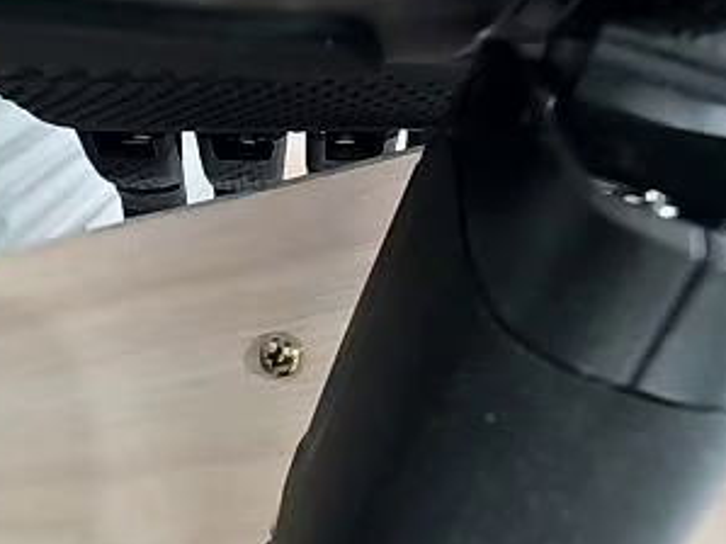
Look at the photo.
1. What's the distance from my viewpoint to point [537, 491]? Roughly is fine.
65 millimeters.
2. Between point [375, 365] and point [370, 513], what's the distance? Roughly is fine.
14 millimeters.
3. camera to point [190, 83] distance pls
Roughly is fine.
75 millimeters.
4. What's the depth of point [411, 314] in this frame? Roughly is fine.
67 millimeters.
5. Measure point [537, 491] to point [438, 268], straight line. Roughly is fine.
21 millimeters.
